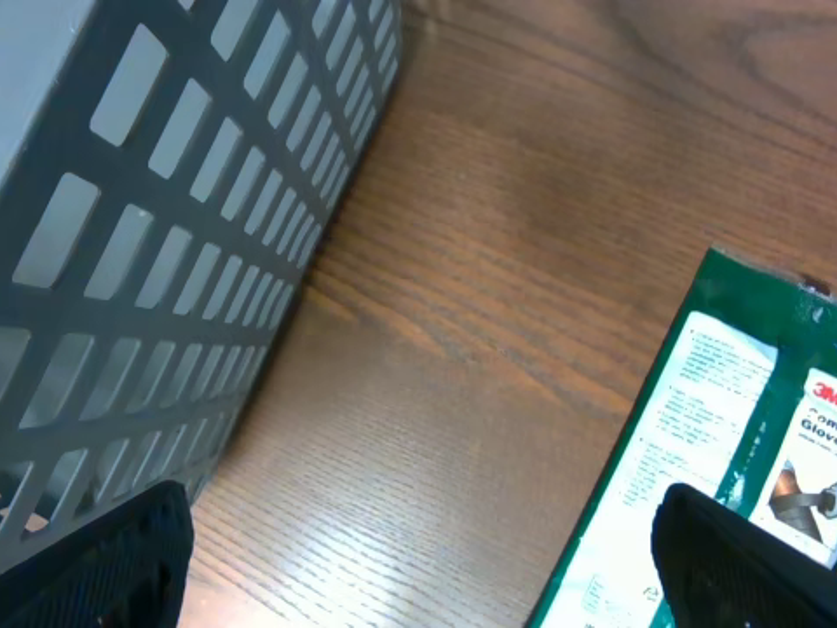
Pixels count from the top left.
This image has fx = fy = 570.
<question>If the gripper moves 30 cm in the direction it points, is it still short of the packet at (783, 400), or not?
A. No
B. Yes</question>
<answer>A</answer>
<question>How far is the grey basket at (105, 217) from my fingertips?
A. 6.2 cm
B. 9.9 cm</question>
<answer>B</answer>
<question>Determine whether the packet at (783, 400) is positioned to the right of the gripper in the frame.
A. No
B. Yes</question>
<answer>B</answer>
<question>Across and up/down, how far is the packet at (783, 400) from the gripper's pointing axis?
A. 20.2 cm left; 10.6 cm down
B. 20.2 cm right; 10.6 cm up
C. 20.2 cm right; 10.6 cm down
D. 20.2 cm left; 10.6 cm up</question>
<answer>C</answer>
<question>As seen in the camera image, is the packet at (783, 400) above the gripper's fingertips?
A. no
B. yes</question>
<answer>B</answer>
